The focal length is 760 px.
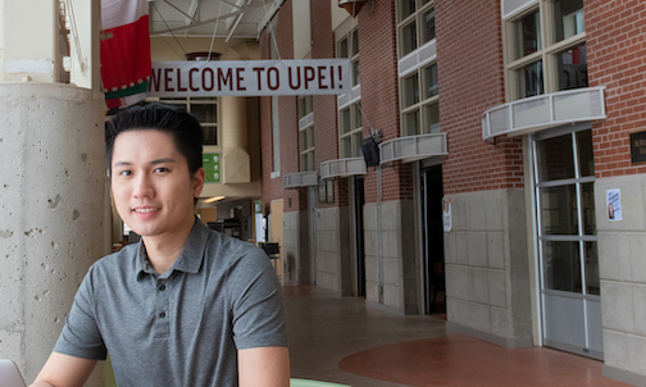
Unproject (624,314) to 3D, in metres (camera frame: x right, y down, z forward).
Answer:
(2.49, 1.00, 6.44)

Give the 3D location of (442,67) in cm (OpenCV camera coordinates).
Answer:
(152, -162, 979)

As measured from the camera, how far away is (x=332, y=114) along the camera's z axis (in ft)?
48.6

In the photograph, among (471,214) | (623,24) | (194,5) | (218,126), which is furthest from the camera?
(218,126)

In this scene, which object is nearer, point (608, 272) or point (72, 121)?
point (72, 121)

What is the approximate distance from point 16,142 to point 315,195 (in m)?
13.3

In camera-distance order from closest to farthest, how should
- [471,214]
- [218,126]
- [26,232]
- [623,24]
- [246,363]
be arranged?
[246,363] → [26,232] → [623,24] → [471,214] → [218,126]

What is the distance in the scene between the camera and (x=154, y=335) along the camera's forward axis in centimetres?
166

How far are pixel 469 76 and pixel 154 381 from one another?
7.94 metres

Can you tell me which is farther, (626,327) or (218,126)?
(218,126)

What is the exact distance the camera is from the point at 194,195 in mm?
1766

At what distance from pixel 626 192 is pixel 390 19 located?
6254 millimetres

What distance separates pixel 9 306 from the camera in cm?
340

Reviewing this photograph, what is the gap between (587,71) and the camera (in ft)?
22.9

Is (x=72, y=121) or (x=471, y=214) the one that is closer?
(x=72, y=121)

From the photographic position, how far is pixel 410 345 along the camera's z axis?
862 cm

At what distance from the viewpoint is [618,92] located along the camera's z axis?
6.48m

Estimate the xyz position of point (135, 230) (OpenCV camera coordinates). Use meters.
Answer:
(-0.41, 0.08, 1.64)

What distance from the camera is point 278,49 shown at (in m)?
18.6

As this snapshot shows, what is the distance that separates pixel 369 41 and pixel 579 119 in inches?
251

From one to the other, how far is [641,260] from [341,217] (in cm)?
881

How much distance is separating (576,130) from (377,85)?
522 cm

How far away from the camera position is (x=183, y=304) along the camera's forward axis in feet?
5.45
